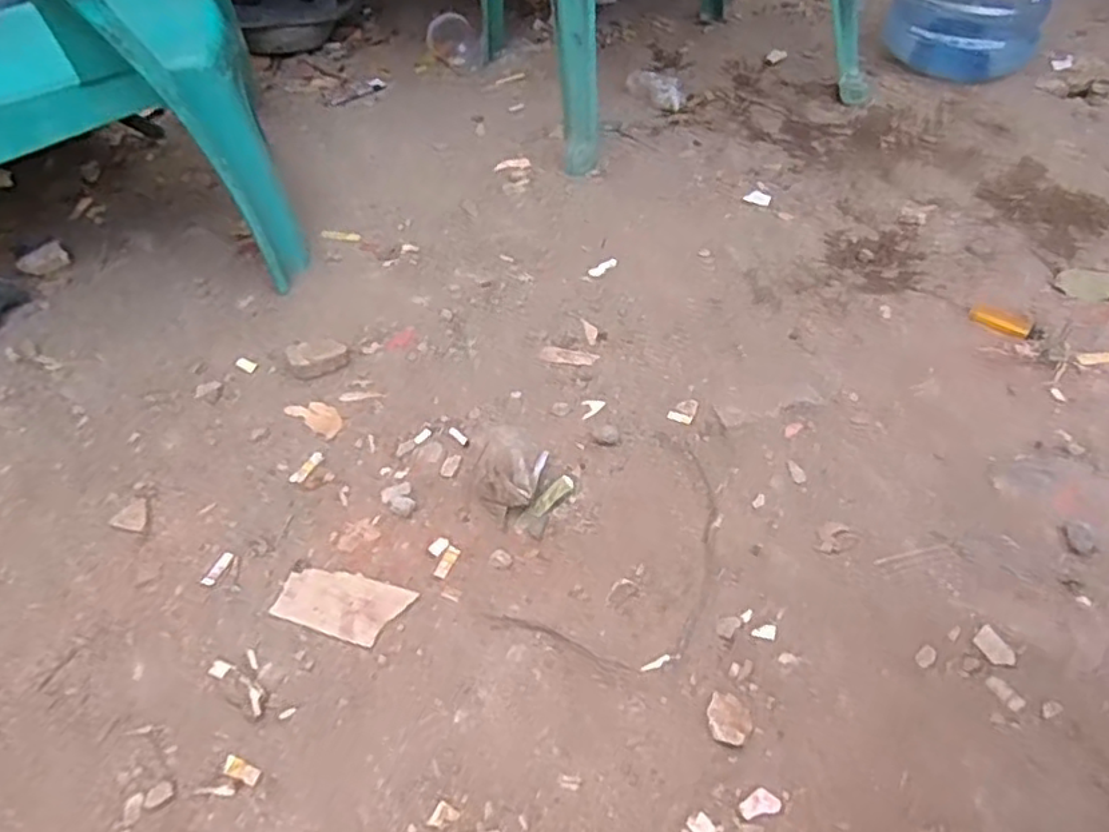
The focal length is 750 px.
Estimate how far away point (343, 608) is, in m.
0.611
